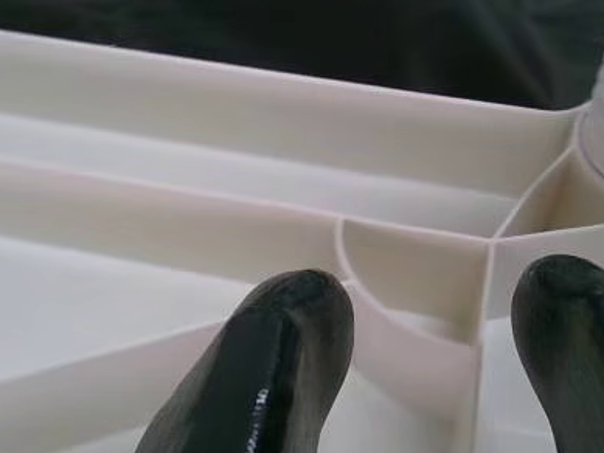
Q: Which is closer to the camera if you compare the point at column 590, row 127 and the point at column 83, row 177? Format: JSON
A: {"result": "point at column 590, row 127"}
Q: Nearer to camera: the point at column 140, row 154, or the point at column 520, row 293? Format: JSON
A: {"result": "point at column 520, row 293"}
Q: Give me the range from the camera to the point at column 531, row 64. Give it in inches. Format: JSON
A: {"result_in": 12.0}
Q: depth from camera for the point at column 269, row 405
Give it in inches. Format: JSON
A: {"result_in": 2.5}
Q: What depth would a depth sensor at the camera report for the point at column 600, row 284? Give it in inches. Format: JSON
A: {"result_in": 3.1}
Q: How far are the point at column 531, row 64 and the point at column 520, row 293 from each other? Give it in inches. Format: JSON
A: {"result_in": 9.5}
